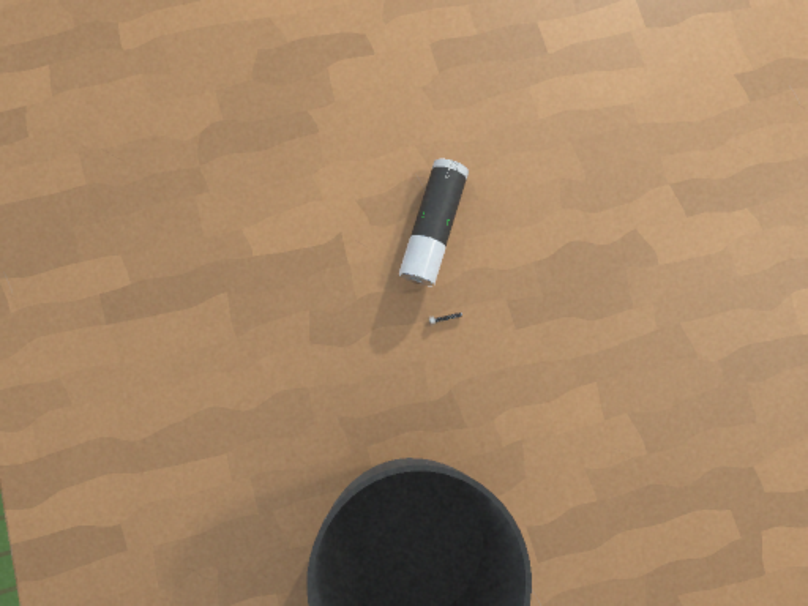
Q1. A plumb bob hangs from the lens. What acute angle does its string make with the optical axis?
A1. 10 deg.

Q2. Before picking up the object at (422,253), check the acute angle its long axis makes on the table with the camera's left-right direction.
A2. 73 deg.

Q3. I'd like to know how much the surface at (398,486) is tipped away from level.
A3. 0 deg.

